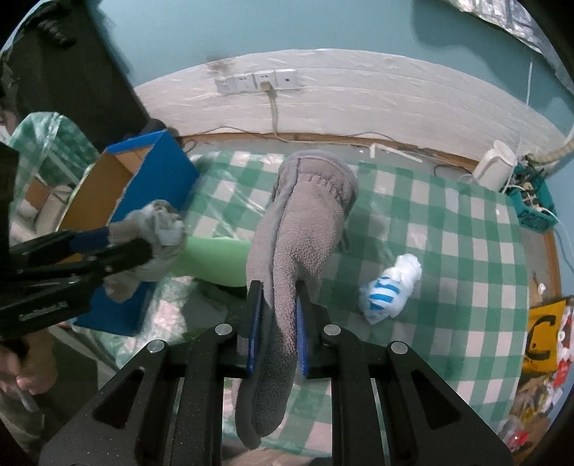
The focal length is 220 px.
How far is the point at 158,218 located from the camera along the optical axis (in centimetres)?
14.1

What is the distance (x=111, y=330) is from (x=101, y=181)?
0.322 metres

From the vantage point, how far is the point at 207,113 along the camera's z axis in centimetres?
88.7

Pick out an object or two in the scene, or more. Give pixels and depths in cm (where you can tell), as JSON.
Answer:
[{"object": "green checked tablecloth", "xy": [448, 229], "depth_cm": 25.4}, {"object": "white jug", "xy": [495, 169]}, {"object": "teal basket", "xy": [535, 208]}, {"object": "long grey fleece cloth", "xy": [305, 229], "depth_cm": 13.2}, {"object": "green cloth", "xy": [212, 262], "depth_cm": 20.5}]

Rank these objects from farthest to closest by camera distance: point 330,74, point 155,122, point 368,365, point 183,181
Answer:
point 155,122
point 330,74
point 183,181
point 368,365

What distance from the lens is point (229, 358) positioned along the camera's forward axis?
67mm

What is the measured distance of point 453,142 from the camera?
2.073 feet

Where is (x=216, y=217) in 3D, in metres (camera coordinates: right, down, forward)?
(-0.091, -0.023, 0.322)

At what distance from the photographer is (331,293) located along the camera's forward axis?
0.260 metres

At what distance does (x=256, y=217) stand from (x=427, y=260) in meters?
0.250

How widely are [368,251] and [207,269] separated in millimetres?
200

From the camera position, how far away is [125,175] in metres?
0.418

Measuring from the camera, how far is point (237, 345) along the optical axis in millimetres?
72

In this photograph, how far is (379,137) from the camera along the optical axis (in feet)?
2.541

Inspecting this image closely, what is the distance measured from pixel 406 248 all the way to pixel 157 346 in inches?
11.65

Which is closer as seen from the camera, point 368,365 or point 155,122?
point 368,365

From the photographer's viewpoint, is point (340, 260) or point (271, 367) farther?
point (340, 260)

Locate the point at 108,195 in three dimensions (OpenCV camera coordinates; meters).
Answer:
(-0.376, -0.083, 0.383)
